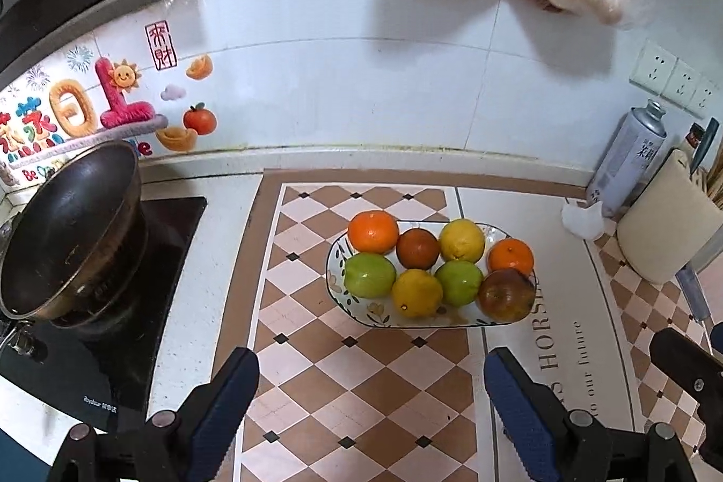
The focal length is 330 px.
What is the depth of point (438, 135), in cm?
51.2
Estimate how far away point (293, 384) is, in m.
0.355
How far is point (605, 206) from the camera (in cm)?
50.7
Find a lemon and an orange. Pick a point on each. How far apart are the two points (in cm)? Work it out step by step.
Lemon: at (415, 292), depth ≈ 35.8 cm
Orange: at (373, 232), depth ≈ 39.9 cm
Gap across the image ≈ 8.3 cm
Depth gap = 39.9 - 35.8 = 4.1 cm
Total distance = √(gap across the image² + depth gap²) = √(8.3² + 4.1²) = 9.3 cm
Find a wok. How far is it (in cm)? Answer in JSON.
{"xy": [96, 183], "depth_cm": 39.0}
